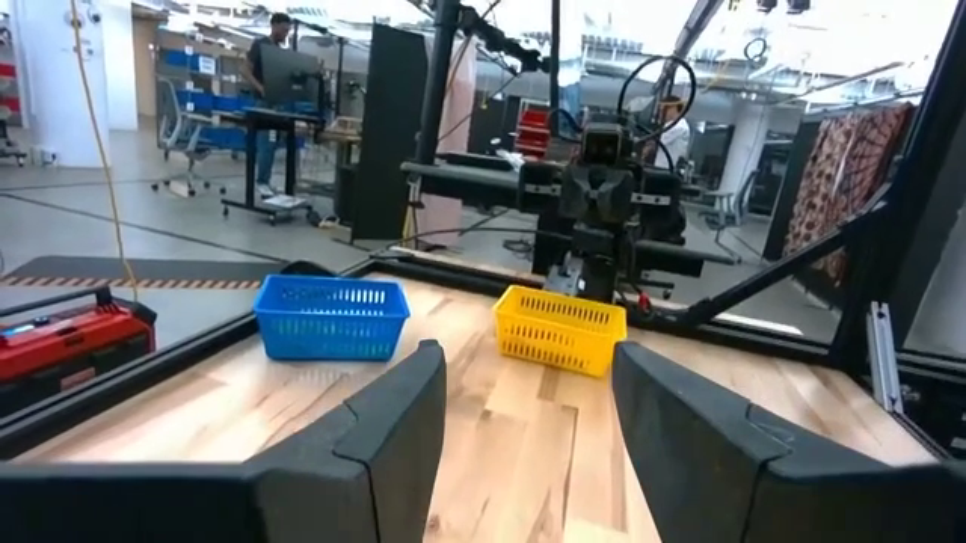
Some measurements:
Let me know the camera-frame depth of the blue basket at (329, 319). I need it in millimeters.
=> 481 millimeters
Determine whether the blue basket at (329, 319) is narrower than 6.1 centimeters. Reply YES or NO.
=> NO
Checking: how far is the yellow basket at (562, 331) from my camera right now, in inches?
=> 21.5 inches
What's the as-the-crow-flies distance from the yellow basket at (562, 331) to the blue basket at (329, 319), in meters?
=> 0.248 meters
